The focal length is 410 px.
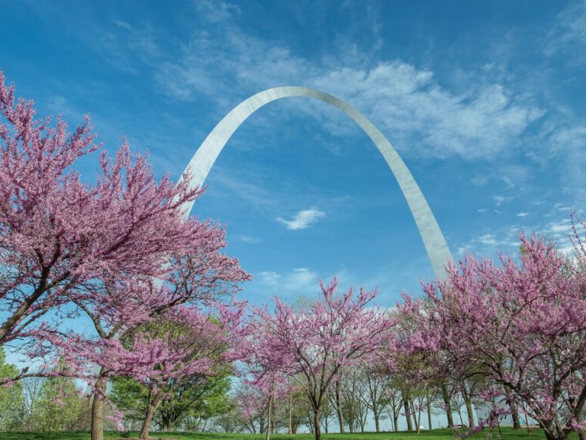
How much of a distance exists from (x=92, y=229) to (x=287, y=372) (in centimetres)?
1131

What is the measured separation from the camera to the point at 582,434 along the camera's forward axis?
7493mm

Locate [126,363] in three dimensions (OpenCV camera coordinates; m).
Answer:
(-3.03, 2.62, 7.65)

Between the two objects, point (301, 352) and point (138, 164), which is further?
point (301, 352)

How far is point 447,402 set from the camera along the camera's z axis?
17.7m

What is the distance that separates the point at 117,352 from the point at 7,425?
35450 millimetres

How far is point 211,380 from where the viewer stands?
2786 cm

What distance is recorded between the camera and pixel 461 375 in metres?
9.21

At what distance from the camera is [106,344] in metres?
7.91

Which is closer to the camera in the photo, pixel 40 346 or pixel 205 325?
pixel 40 346

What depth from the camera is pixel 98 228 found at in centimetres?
644

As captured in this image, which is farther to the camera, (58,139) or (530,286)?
(530,286)

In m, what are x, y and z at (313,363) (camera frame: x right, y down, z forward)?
(0.79, 5.30, 15.27)

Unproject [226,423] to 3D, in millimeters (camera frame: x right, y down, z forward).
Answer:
(-8119, 25159, 51433)

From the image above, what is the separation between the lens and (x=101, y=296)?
290 inches

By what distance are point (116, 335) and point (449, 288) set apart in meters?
10.2

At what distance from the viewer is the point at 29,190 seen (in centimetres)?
624

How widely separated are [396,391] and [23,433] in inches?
822

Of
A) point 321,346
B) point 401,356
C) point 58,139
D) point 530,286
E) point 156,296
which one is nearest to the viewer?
point 58,139

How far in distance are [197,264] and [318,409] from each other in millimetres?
6012

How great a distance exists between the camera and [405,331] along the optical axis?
18.3 meters

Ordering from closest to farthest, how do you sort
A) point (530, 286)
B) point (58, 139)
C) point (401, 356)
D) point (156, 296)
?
point (58, 139) → point (530, 286) → point (156, 296) → point (401, 356)

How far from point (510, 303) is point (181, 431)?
20.5 metres
